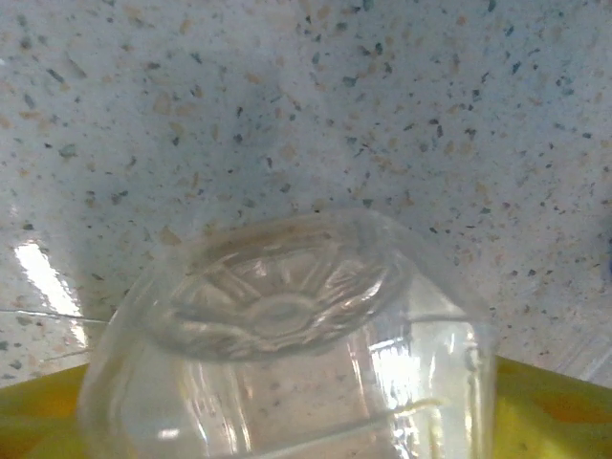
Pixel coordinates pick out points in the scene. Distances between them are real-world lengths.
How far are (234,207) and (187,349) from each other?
0.039 meters

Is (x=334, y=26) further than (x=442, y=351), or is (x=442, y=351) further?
(x=442, y=351)

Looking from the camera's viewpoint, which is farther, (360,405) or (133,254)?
(360,405)

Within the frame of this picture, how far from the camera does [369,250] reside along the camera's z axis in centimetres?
10.1

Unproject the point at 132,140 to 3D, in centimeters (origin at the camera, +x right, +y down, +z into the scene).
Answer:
(-3.8, -1.9, 8.1)

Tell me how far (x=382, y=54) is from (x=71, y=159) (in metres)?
0.073

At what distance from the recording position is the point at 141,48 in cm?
7.6

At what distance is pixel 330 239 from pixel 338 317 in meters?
0.024

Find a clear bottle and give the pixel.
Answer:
(278,316)

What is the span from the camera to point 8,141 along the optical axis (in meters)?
0.075

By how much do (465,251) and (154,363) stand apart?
0.088 m

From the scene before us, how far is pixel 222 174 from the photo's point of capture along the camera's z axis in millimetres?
87

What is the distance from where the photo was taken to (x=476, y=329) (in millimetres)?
120

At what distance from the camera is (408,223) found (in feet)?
0.336

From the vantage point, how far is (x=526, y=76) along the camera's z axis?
97 mm

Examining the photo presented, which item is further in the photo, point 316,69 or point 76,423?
point 316,69

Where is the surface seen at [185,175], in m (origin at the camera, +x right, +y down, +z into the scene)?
(-0.028, -0.012, 0.085)

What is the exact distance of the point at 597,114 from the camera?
106mm
